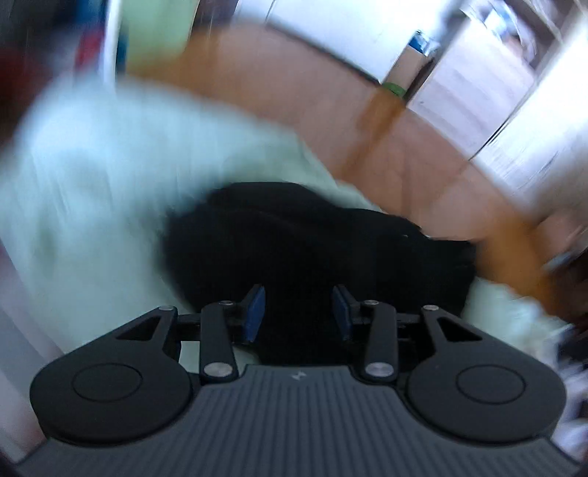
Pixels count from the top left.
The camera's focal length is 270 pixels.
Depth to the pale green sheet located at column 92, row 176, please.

About 283 millimeters from the camera.

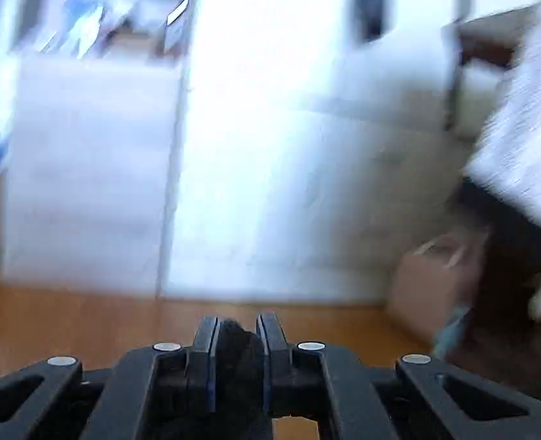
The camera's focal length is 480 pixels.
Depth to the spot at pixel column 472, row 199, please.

About 502 millimeters from the camera.

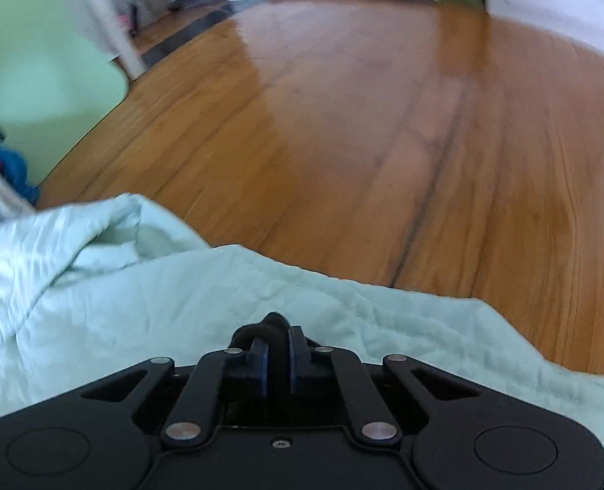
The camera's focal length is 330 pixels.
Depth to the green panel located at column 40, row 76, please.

About 539 millimeters from the camera.

